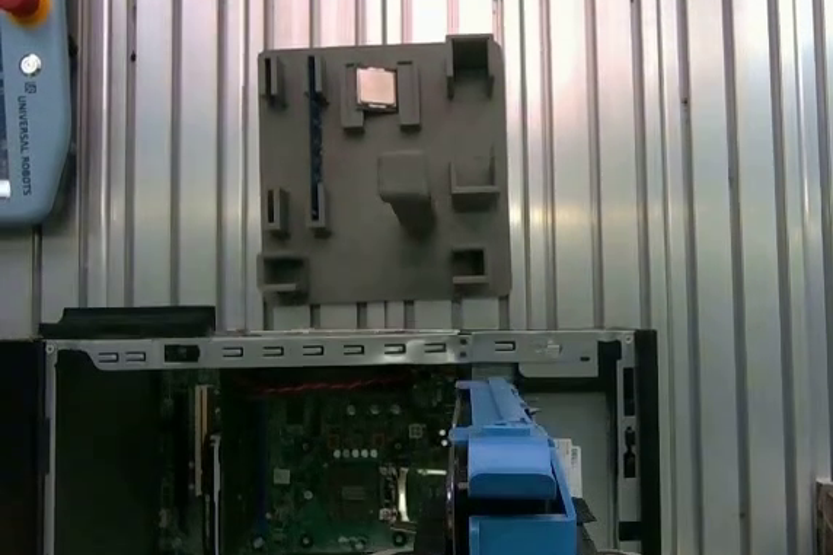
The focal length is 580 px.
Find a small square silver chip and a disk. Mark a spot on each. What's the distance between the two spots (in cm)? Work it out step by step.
Small square silver chip: at (377, 88), depth ≈ 47.8 cm
Disk: at (510, 529), depth ≈ 11.6 cm
Gap across the image ≈ 23.7 cm
Depth gap = 47.8 - 11.6 = 36.2 cm
Total distance = √(gap across the image² + depth gap²) = √(23.7² + 36.2²) = 43.3 cm
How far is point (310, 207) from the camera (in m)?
0.46
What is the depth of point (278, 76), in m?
0.48
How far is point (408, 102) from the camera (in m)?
0.48
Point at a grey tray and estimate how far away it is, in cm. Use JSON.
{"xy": [383, 174], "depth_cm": 34.4}
